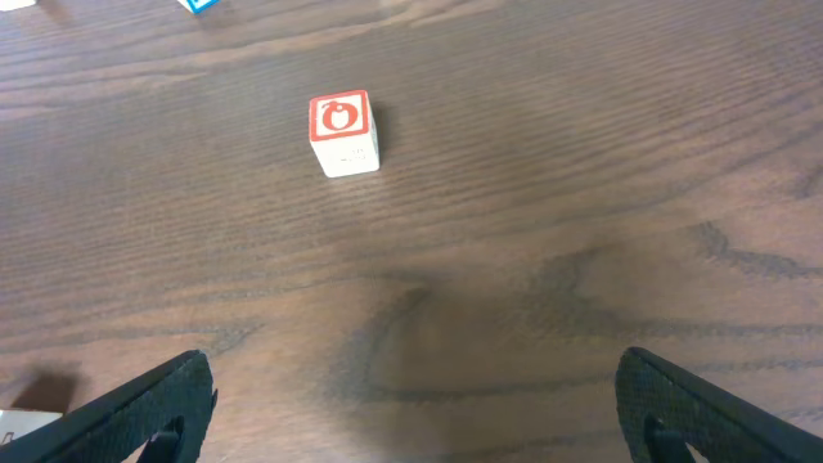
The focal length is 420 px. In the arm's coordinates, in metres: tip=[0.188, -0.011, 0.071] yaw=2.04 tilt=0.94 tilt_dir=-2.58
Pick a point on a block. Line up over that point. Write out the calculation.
Block: at (341, 120)
Where the gripper would land: (432, 416)
Error right in the picture ≈ -0.040 m
Error up in the picture ≈ 0.131 m
Picture right, in the arm's axes = (cos(yaw), sin(yaw)) = (cos(2.04), sin(2.04)) = (-0.452, 0.892)
Picture up, in the arm's axes = (-sin(yaw), cos(yaw)) = (-0.892, -0.452)
Move = error right × picture right + error up × picture up = -0.040 × (-0.452, 0.892) + 0.131 × (-0.892, -0.452) = (-0.099, -0.095) m
Target = tip + move = (0.188, -0.011) + (-0.099, -0.095) = (0.089, -0.106) m
Distance to move = √((-0.099)² + (-0.095)²) = 0.137 m
Already lined up (within 0.02 m)? 0.137 ≥ 0.02, so no
